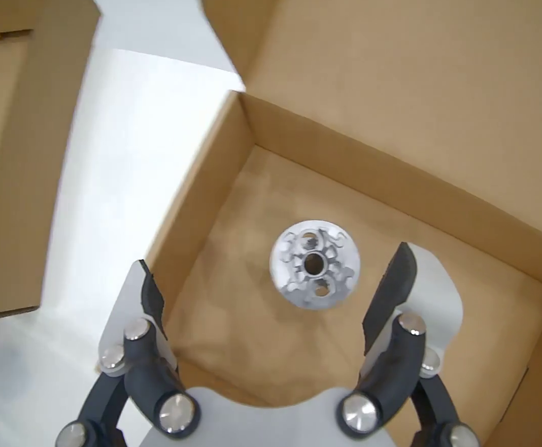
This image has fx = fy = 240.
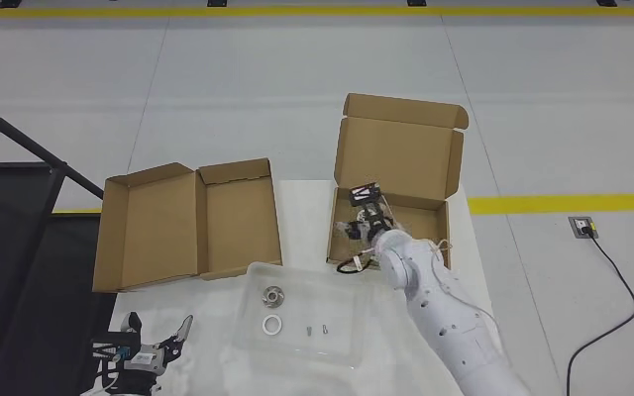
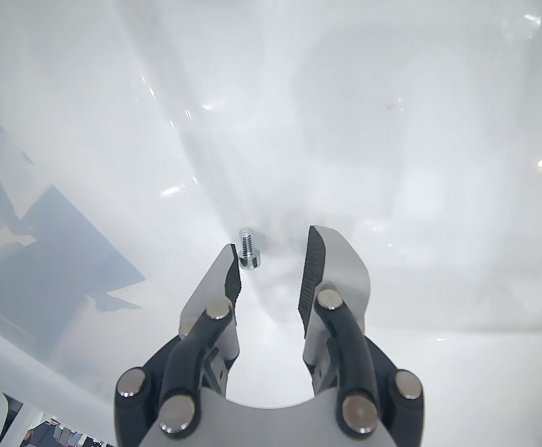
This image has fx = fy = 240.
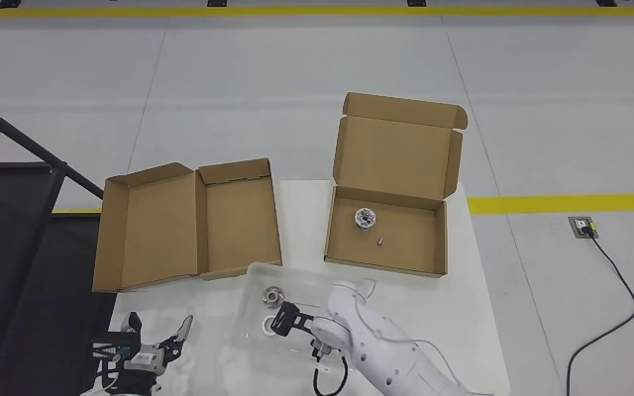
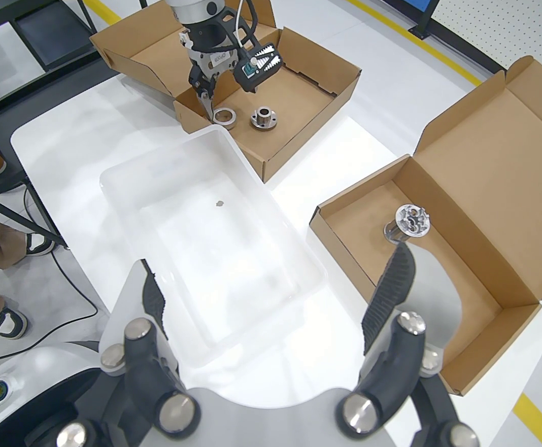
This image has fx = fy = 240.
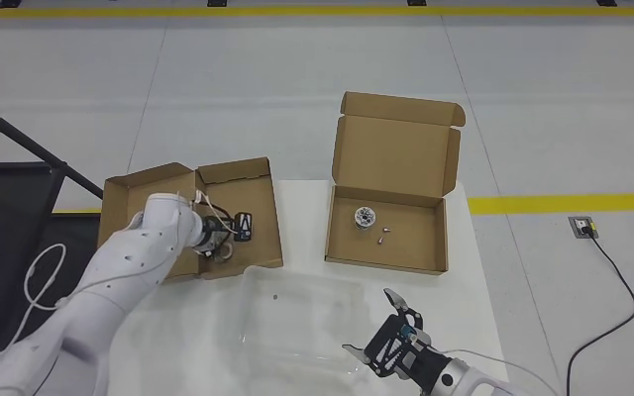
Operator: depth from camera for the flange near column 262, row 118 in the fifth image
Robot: 488 millimeters
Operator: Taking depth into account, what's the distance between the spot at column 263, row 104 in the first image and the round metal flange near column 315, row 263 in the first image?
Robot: 113 millimeters
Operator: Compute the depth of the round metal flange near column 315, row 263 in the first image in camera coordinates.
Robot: 165 millimeters
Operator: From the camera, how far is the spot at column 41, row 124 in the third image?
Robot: 143 millimeters
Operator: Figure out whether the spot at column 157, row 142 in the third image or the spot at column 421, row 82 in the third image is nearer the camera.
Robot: the spot at column 421, row 82 in the third image
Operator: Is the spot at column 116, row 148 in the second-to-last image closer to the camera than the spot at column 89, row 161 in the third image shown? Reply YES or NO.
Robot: NO
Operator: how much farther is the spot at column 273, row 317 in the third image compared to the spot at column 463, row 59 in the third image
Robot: 128 millimeters
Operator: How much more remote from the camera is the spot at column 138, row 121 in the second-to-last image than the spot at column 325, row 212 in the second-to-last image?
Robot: 88 millimeters
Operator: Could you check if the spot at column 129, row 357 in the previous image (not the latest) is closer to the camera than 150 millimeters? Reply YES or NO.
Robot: YES
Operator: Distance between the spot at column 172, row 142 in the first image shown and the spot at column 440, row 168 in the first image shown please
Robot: 230 millimeters
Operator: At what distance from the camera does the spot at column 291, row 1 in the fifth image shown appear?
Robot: 1514 millimeters
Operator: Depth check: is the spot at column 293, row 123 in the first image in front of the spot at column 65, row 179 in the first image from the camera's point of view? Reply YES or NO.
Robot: YES
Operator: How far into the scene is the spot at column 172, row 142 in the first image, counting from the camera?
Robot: 243 millimeters
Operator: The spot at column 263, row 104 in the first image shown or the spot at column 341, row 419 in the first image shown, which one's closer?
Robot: the spot at column 341, row 419 in the first image shown
